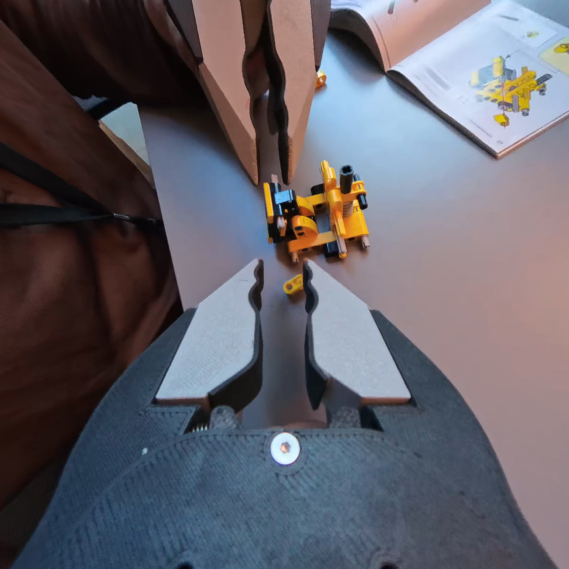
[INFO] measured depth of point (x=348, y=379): 7 centimetres
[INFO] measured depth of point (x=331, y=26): 23 centimetres
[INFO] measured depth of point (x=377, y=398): 6 centimetres
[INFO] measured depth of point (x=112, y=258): 24 centimetres
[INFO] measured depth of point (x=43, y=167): 21 centimetres
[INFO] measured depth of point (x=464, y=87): 18 centimetres
